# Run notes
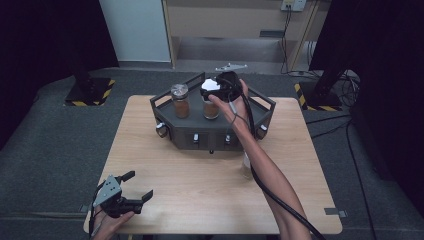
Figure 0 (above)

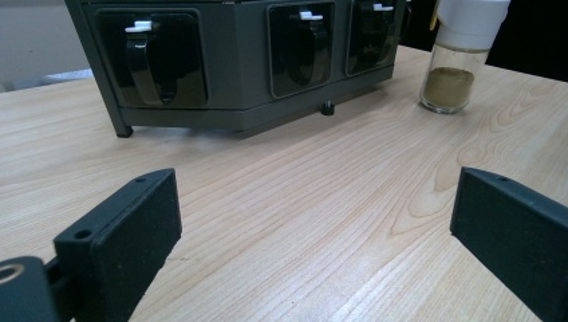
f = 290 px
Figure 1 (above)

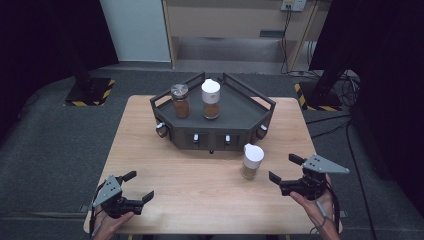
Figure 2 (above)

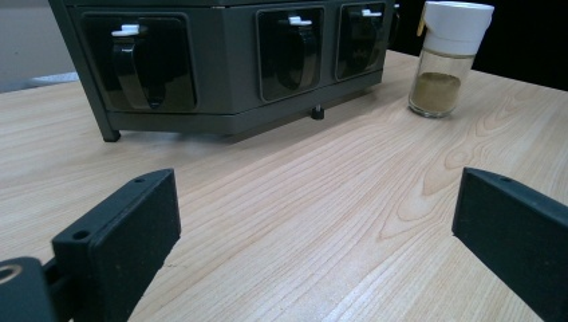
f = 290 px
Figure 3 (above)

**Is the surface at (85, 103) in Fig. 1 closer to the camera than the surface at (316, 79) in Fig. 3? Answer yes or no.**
no

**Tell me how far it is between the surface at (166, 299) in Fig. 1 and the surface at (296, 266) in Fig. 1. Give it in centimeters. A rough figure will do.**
8

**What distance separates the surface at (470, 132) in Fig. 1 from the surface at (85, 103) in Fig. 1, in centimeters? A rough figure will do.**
49

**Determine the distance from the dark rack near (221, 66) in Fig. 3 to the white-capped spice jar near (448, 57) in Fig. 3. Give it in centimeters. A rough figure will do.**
26

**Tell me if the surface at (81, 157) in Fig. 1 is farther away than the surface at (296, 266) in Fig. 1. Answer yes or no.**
yes

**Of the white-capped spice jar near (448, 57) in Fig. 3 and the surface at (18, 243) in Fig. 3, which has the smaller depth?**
surface at (18, 243) in Fig. 3

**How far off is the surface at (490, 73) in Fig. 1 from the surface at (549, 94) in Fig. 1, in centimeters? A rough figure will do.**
11

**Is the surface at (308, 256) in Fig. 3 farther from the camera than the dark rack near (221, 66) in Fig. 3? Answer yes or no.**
no

